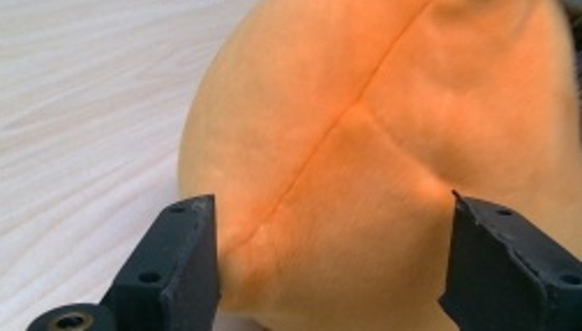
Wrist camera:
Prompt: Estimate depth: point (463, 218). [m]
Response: Around 0.098 m.

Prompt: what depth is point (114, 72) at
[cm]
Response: Around 28.2 cm.

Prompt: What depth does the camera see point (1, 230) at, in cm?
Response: Around 19.3 cm.

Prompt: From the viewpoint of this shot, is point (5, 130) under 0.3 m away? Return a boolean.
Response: True

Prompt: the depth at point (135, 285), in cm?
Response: Around 6.8 cm.

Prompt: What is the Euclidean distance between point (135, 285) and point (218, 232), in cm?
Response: Around 4.1 cm.

